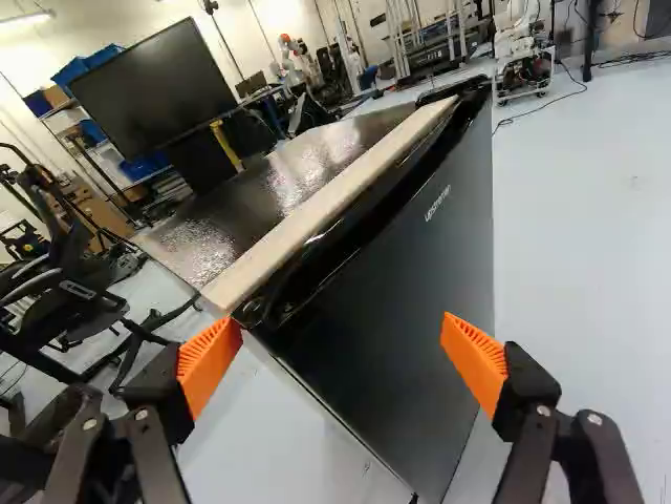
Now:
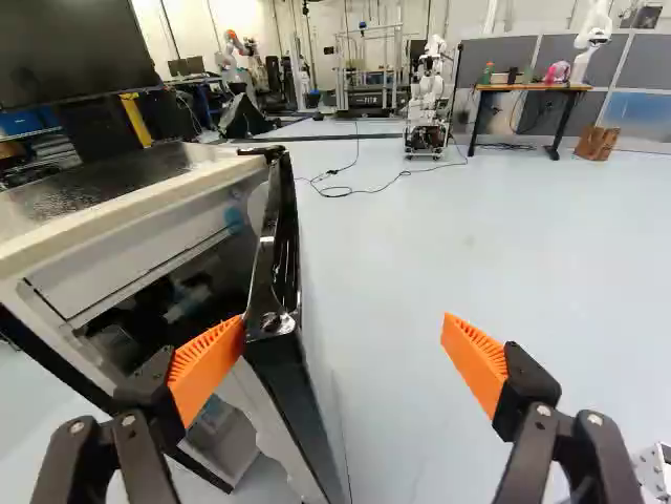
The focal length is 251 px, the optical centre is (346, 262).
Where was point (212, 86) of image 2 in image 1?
[275, 97]
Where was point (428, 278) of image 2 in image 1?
[592, 239]
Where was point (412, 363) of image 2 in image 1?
[613, 349]
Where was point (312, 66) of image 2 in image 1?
[361, 45]
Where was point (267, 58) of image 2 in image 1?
[318, 51]
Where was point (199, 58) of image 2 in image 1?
[260, 73]
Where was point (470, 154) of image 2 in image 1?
[586, 79]
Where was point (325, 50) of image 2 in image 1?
[371, 23]
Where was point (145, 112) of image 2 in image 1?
[229, 136]
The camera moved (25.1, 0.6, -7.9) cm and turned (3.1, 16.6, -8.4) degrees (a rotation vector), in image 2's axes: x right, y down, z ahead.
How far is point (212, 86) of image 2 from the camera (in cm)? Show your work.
Match in image 1: (275, 97)
Lens distortion: small
Corrected for the turn = (275, 97) rotated by (-3.1, -16.6, 8.4) degrees = (219, 83)
Disparity in x = 219 - 212 = 7 px, too small to triangulate
Depth ≈ 536.0 cm
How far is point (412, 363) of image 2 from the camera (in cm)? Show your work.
Match in image 1: (613, 349)
Lens distortion: too large to triangulate
Depth ≈ 97.1 cm
